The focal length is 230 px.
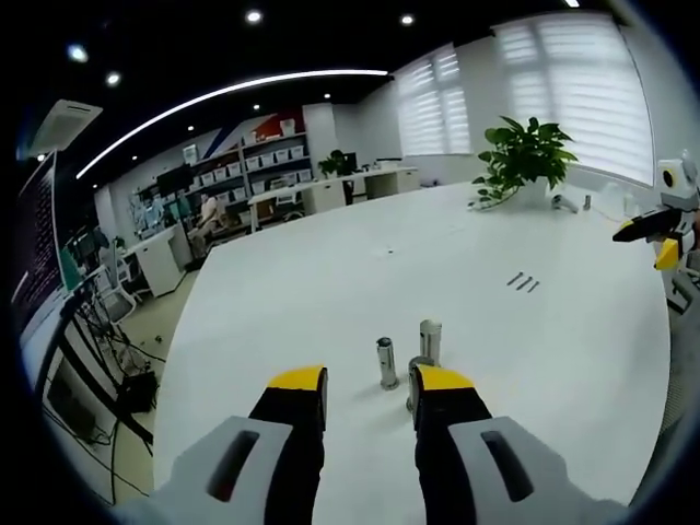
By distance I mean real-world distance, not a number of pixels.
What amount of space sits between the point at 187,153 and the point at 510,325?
5822 millimetres

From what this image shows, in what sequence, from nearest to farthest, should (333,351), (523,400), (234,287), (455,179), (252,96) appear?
(523,400)
(333,351)
(234,287)
(455,179)
(252,96)

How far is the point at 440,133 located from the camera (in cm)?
297.0

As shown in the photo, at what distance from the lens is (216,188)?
13.359ft

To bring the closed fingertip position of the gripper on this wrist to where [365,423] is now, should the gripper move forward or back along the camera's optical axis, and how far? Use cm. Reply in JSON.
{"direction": "forward", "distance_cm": 5.7}

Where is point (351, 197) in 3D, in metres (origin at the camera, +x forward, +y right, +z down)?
(3.838, -0.246, -1.182)

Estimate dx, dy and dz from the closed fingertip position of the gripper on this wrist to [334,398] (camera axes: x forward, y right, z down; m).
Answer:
(0.086, -0.035, 0.072)

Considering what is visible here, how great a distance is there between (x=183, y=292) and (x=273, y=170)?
3.287 metres

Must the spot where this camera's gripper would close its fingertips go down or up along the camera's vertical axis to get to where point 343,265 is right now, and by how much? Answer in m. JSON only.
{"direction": "up", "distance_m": 0.061}

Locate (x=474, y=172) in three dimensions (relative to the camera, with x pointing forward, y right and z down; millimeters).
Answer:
(2696, 1458, -1271)

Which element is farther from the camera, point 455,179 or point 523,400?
point 455,179

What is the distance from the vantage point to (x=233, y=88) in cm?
236.6

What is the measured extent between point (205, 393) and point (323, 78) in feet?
17.504

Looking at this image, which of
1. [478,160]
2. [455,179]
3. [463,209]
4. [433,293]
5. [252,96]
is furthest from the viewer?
[252,96]

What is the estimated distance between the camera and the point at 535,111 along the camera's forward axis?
1.518 m

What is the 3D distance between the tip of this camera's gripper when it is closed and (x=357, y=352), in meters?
0.147

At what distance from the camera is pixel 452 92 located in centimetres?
241.0

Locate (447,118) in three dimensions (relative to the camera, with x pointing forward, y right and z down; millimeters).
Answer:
(2709, 1188, -2146)

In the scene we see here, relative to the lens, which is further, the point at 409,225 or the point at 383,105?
the point at 383,105

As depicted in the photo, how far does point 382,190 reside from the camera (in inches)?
139.91

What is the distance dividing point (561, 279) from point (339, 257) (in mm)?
459

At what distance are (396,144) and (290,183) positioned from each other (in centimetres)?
240.1

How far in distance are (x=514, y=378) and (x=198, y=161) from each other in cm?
572.2

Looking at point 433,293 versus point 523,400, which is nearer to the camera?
point 523,400

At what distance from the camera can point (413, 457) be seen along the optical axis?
135 mm

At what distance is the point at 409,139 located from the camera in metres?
3.646

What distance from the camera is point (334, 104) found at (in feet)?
15.058
